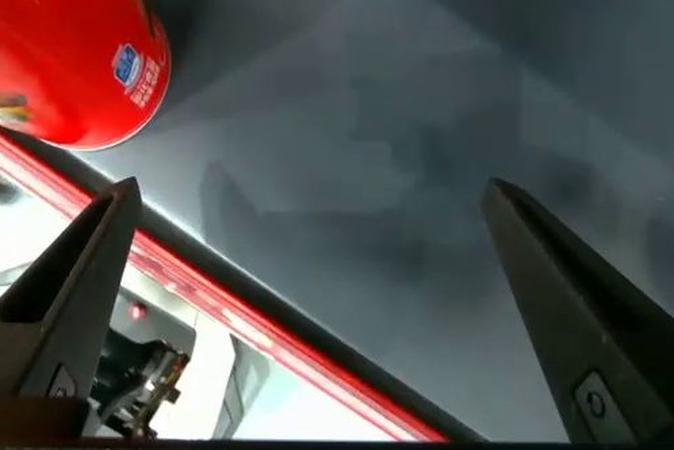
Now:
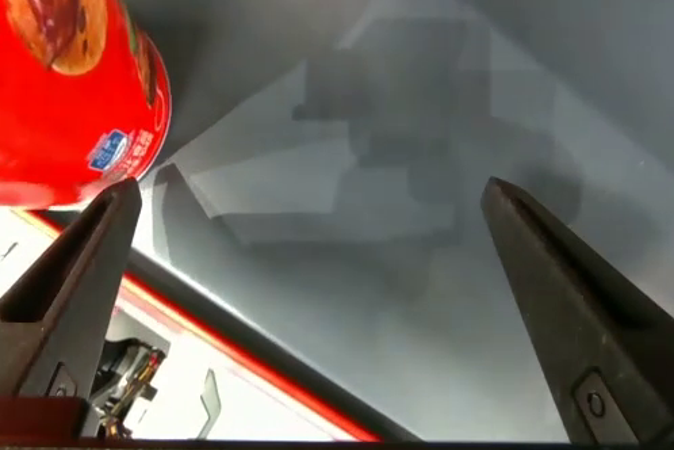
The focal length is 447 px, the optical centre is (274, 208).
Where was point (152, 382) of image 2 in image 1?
[176, 386]
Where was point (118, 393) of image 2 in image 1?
[144, 397]
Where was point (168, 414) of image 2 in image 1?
[190, 416]
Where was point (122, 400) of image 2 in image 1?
[148, 404]
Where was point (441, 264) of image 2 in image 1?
[424, 206]
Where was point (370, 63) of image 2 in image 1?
[358, 30]
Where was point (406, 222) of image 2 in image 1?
[391, 168]
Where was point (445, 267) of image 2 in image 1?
[428, 209]
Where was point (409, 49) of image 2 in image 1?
[393, 19]
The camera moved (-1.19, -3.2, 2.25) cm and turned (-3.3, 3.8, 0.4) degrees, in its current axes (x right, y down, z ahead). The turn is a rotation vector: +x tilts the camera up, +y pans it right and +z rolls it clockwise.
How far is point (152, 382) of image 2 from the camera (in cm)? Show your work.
Match in image 1: (176, 386)
Lens distortion: small
With the camera's turn undone = (176, 386) rotated by (3.3, -3.8, -0.4) degrees = (148, 360)
Shift in y = 360 - 382 = -22 px
Pixels from centre = 360 - 208 = 152 px
Depth = (focal length * move down - pixels from centre * move ahead) / shift = (447 * (-3.2) - 152 * 2.25) / (-22) = (-1430.4 - 342) / (-22) = -1772.4 / (-22) = 80.6 cm
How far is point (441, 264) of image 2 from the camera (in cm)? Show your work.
Match in image 1: (424, 206)
Lens distortion: small
With the camera's turn undone = (424, 206) rotated by (3.3, -3.8, -0.4) degrees = (392, 180)
Shift in y = 180 - 264 = -84 px
Pixels from centre = 180 - 208 = -28 px
Depth = (focal length * move down - pixels from centre * move ahead) / shift = (447 * (-3.2) - (-28) * 2.25) / (-84) = (-1430.4 - (-63)) / (-84) = -1367.4 / (-84) = 16.3 cm
